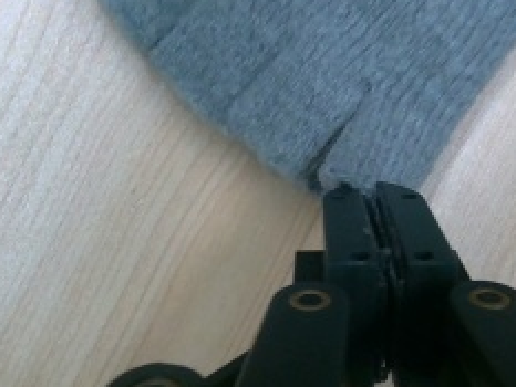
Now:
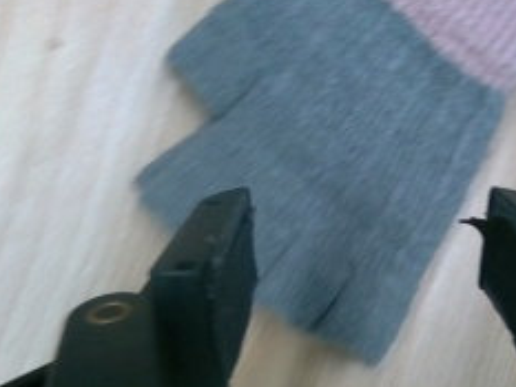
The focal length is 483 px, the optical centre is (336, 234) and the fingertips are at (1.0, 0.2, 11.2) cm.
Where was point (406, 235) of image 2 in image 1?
[443, 60]
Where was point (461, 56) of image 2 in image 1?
out of view
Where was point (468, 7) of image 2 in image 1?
out of view
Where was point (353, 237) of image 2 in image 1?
[370, 50]
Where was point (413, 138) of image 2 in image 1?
out of view
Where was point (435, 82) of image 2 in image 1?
out of view
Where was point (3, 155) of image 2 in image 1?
out of view
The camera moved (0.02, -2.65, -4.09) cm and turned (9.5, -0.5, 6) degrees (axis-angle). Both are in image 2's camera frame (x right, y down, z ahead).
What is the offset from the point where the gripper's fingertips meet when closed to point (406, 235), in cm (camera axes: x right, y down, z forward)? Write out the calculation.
Same point in image 1: (443, 60)
Lens distortion: small
Without the rotation = (443, 60) rotated by (-9.5, 0.5, -6) degrees = (429, 136)
Parallax in y = 136 - 235 = -99 px
Pixels from centre = 136 - 234 = -98 px
Depth = (focal length * move down - pixels from centre * move ahead) / parallax = (483 * (-2.65) - (-98) * (-4.09)) / (-99) = (-1279.95 - 400.82) / (-99) = -1680.77 / (-99) = 17.0 cm
Right of the camera = (x - centre x) * depth / focal length = (406 - 336) * 17.0 / 483 = 2.5 cm
Down from the camera = (y - centre y) * depth / focal length = (235 - 234) * 17.0 / 483 = 0.0 cm
Offset = (right, down, depth) - fingertips = (2.5, 0.0, 17.0) - (1.0, 0.2, 11.2) = (1.5, -0.2, 5.8) cm
Between the fingers? no
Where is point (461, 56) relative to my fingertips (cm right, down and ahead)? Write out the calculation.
Same point in image 1: out of view, so can't triangulate
Depth by eye ~ 17.4 cm
Right of the camera = (x - centre x) * depth / focal length = (461 - 336) * 17.4 / 483 = 4.5 cm
Down from the camera = (y - centre y) * depth / focal length = (56 - 234) * 17.4 / 483 = -6.4 cm
Offset = (right, down, depth) - fingertips = (4.5, -6.4, 17.4) - (1.0, 0.2, 11.2) = (3.5, -6.6, 6.2) cm
Between the fingers? no
